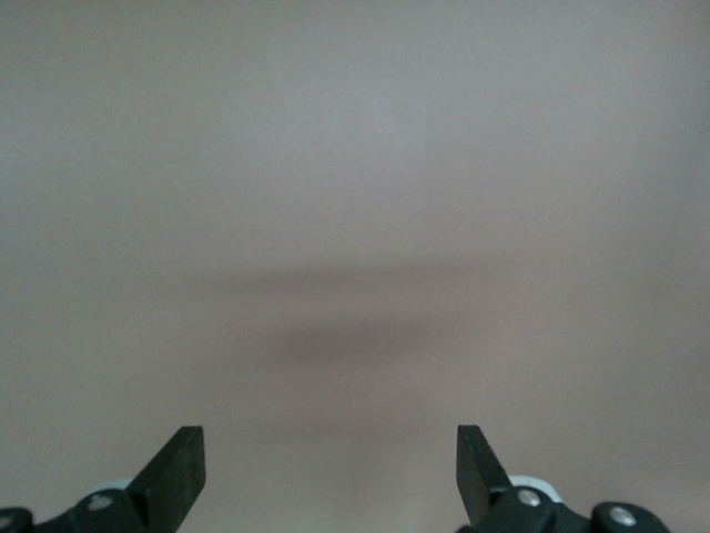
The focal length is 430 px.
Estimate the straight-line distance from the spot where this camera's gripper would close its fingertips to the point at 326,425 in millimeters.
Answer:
465

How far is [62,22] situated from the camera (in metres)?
0.502

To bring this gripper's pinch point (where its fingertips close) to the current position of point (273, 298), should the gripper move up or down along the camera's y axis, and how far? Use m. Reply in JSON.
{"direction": "up", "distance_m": 0.027}

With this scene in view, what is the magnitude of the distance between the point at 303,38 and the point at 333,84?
0.063 metres

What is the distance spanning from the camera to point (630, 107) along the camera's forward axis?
20.78 inches

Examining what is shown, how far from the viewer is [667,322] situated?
0.581 m

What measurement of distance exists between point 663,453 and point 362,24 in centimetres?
71.7

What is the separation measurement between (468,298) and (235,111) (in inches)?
14.89

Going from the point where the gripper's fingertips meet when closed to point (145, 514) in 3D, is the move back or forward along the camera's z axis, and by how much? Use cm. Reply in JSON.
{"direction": "back", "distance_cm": 5.0}

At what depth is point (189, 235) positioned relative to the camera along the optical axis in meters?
0.550

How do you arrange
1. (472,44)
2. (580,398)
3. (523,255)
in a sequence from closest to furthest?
1. (472,44)
2. (523,255)
3. (580,398)

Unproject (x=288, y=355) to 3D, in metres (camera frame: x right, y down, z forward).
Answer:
(-0.094, 0.114, 0.582)

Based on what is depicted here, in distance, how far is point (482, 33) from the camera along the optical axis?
1.674 feet

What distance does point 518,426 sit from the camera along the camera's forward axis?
1.989 ft

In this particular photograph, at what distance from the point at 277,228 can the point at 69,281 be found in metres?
0.285

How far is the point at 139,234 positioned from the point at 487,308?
464 mm

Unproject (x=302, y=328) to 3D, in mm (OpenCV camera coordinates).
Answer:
(-75, 76, 575)

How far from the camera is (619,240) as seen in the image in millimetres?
559

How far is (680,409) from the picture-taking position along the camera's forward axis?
1.986 feet

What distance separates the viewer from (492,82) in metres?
0.521

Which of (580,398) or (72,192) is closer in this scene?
(72,192)

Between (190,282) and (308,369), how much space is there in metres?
0.195

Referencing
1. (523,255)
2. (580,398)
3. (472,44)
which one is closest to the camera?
(472,44)

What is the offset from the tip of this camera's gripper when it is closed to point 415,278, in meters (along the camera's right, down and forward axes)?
(0.085, -0.053, 0.400)

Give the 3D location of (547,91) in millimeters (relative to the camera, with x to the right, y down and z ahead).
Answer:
(232, -220, 523)

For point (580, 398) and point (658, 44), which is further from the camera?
point (580, 398)

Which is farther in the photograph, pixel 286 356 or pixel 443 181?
pixel 286 356
